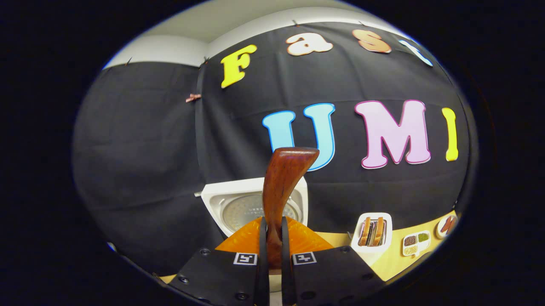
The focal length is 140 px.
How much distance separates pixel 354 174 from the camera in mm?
499

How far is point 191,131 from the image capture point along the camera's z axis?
699 mm

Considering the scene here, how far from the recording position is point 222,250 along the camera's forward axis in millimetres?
65

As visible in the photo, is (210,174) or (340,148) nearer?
(340,148)

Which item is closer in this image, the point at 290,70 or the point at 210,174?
the point at 290,70

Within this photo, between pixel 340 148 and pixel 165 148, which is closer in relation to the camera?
pixel 340 148

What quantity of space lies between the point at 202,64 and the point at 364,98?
1.061 metres

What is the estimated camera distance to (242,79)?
62.9 centimetres

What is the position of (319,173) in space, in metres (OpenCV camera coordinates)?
(0.205, 0.086, 0.571)

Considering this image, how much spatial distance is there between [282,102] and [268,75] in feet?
0.602

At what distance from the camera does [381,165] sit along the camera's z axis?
0.436 m

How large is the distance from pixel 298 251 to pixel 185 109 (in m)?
0.904

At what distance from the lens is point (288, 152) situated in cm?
8.4

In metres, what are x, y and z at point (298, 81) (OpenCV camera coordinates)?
(0.116, -0.387, 0.530)

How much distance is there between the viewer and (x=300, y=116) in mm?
560

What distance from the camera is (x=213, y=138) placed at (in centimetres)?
69.4

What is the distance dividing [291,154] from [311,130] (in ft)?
1.664
